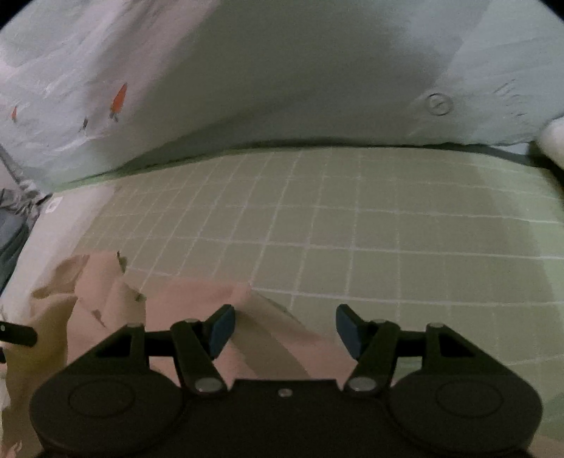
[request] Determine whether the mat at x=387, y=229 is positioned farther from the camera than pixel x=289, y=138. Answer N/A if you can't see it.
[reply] No
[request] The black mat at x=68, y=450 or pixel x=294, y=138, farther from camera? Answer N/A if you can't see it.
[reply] N/A
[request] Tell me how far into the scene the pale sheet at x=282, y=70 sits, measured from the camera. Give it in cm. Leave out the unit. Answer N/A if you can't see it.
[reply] 25.1
